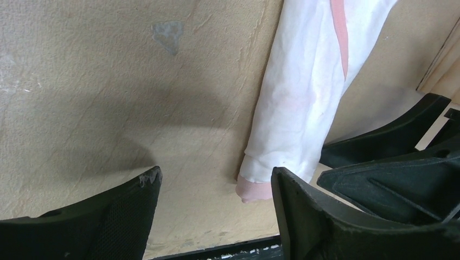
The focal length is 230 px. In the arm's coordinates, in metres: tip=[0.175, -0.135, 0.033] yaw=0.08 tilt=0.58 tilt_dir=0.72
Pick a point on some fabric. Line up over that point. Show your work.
Fabric: pixel (328, 32)
Spot straight below the gripper: (204, 150)
Error right in the image ≈ 0.086 m
Error up in the image ≈ 0.078 m
Image right, in the arm's axes = (cos(yaw), sin(yaw)) = (cos(0.08), sin(0.08)) = (0.997, 0.080)
Image up, in the arm's axes = (-sin(yaw), cos(yaw)) = (-0.080, 0.997)
Move = error right * image right + error up * image up = 0.086 * (0.997, 0.080) + 0.078 * (-0.080, 0.997) = (0.080, 0.085) m
Target = tip + move = (0.175, -0.135) + (0.080, 0.085) = (0.255, -0.050) m
Distance to move = sqrt(0.080^2 + 0.085^2) = 0.117 m
Lined up to begin with (within 0.02 m)? 0.117 >= 0.02, so no
